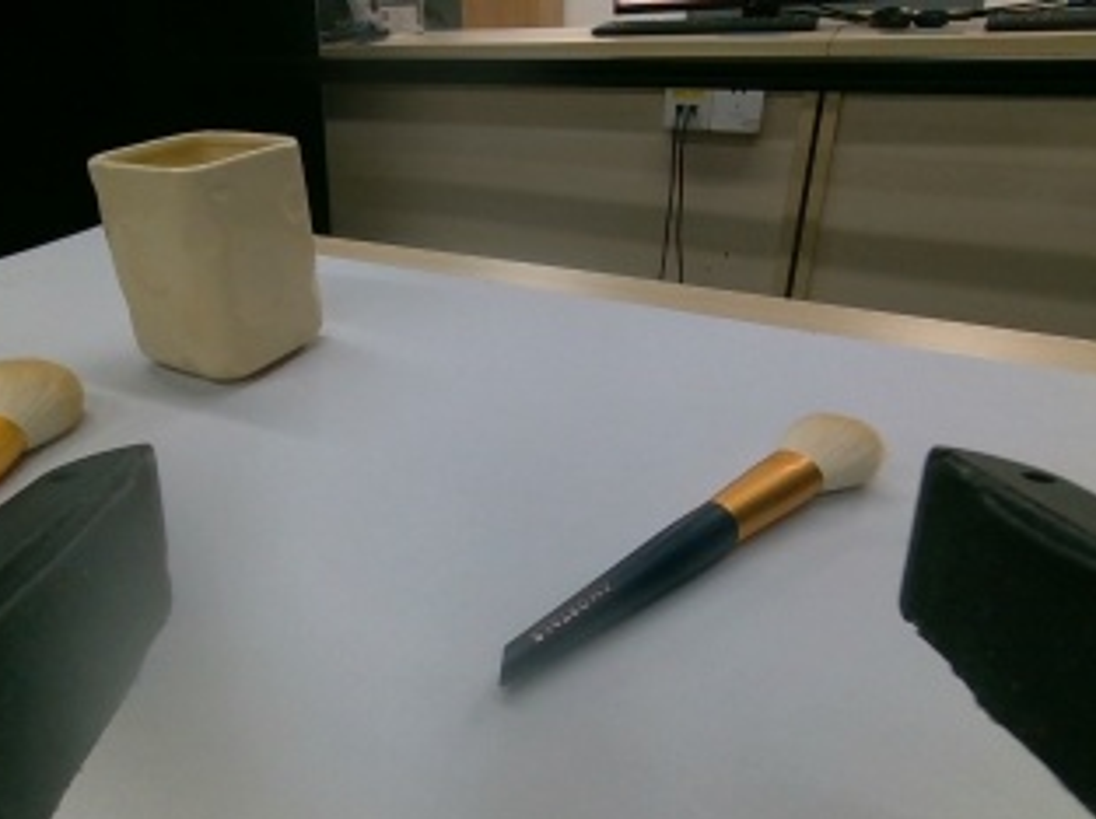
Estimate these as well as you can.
Say the cup is blown leftward. Does it drift toward the edge or the middle of the image?
Answer:
the edge
To centre the cup in the next shot, should the wrist yaw right or left?
Answer:
left
